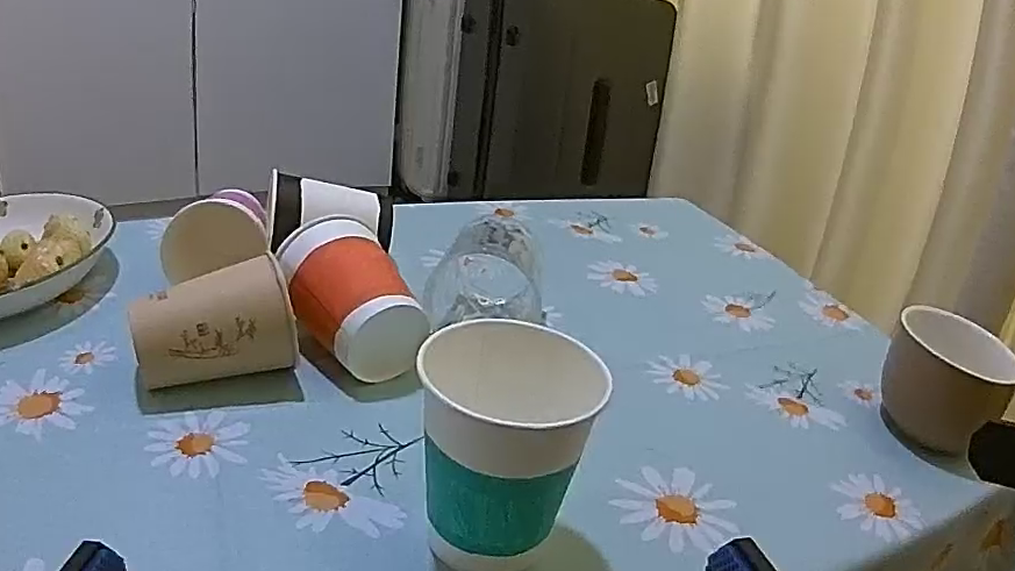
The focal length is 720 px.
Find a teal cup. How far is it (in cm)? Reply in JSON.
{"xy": [516, 397], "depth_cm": 30.7}
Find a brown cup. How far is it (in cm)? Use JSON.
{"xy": [226, 323], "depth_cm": 37.7}
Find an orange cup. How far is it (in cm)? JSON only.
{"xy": [348, 292], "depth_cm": 40.6}
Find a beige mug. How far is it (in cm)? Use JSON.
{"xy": [949, 376], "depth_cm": 35.8}
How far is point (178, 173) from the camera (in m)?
1.68
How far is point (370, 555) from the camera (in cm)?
30.7
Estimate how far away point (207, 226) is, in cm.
46.3
